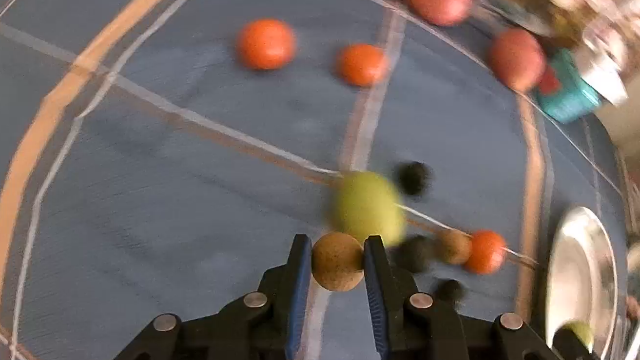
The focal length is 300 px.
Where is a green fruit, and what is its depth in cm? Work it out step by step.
Location: (367, 209)
Opposite edges: (335, 204), (402, 211)
Apparent size = √((402 − 335)² + (211 − 204)²) = 67 px
Real size ≈ 4.1 cm
Distance from the camera = focal length × real size / apparent size = 300 × 4.1 / 67 = 18.4 cm
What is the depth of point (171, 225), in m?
0.155
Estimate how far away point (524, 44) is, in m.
0.287
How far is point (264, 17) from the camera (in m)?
0.235
